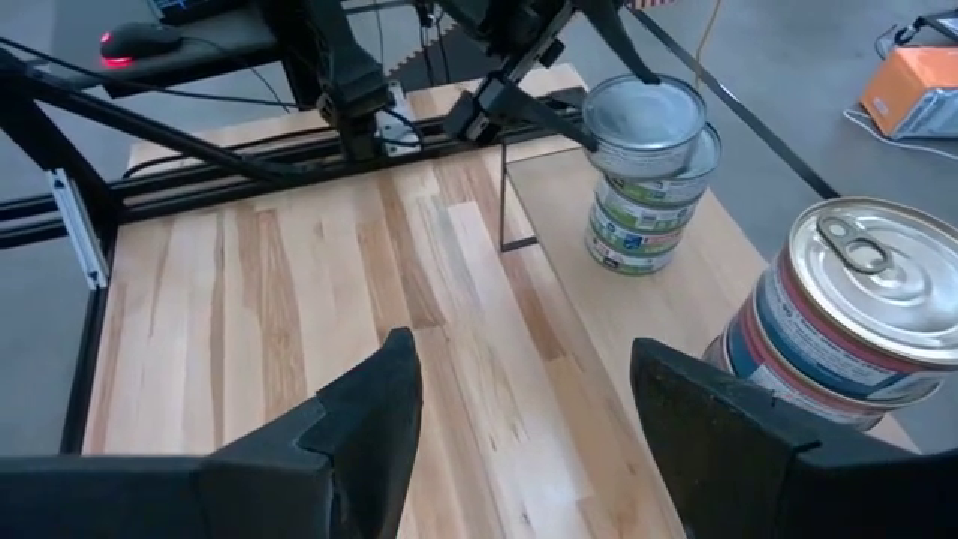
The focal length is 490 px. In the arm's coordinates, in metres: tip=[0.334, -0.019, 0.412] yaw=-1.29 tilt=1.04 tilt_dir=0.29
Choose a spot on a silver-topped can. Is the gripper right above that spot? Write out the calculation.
Silver-topped can: pixel (856, 292)
Where the gripper would land: below the image
Gap right in the image ~ 0.144 m
Gap up in the image ~ 0.067 m
Image right, in the arm's axes = (cos(yaw), sin(yaw)) = (cos(-1.29), sin(-1.29)) = (0.277, -0.961)
Image up, in the arm's axes = (-sin(yaw), cos(yaw)) = (0.961, 0.277)
Move = gap right * image right + gap up * image up = 0.144 * (0.277, -0.961) + 0.067 * (0.961, 0.277) = (0.104, -0.120) m
Goal = tip + move = (0.334, -0.019) + (0.104, -0.120) = (0.438, -0.139) m
Distance to move = sqrt(0.104**2 + (-0.120)**2) = 0.159 m
Lined up (within 0.02 m)? 0.159 >= 0.02, so no
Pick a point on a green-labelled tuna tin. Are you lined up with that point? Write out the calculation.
Green-labelled tuna tin: pixel (633, 241)
Where the gripper would land: below the image
Gap right in the image ~ 0.110 m
Gap up in the image ~ 0.226 m
Image right, in the arm's axes = (cos(yaw), sin(yaw)) = (cos(-1.29), sin(-1.29)) = (0.277, -0.961)
Image up, in the arm's axes = (-sin(yaw), cos(yaw)) = (0.961, 0.277)
Move = gap right * image right + gap up * image up = 0.110 * (0.277, -0.961) + 0.226 * (0.961, 0.277) = (0.248, -0.043) m
Goal = tip + move = (0.334, -0.019) + (0.248, -0.043) = (0.582, -0.062) m
Distance to move = sqrt(0.248**2 + (-0.043)**2) = 0.252 m
Lined up (within 0.02 m)? 0.252 >= 0.02, so no
